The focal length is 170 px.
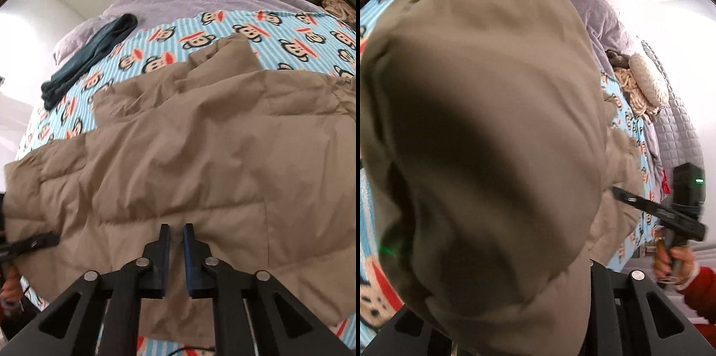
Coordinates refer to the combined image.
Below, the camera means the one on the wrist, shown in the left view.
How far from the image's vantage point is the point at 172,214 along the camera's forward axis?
13.4 cm

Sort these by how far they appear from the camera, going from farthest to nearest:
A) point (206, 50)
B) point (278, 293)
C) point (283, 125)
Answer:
point (206, 50) → point (283, 125) → point (278, 293)

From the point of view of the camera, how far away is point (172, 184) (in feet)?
0.445

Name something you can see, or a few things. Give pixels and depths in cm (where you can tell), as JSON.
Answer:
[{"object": "monkey-print striped blanket", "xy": [302, 49]}, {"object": "dark teal garment", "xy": [89, 55], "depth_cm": 38.6}]

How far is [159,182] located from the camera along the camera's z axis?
13.9cm

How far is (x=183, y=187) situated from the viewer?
131 millimetres

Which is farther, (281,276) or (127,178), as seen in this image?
(127,178)

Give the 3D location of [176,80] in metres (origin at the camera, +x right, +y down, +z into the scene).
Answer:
(-0.001, -0.129, 0.196)

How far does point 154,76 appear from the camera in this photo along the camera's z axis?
0.217 metres

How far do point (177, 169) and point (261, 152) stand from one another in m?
0.068

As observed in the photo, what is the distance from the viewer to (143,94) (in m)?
0.206

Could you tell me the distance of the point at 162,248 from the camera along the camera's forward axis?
3.58 inches

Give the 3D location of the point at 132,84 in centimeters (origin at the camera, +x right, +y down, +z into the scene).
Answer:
(-6.9, -14.7, 22.8)

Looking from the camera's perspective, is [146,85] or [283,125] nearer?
[283,125]

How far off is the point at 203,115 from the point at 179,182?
6.0 centimetres

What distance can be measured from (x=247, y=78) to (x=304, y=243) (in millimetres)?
138

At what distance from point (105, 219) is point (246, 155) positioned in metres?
0.150

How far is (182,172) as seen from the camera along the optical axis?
0.135m
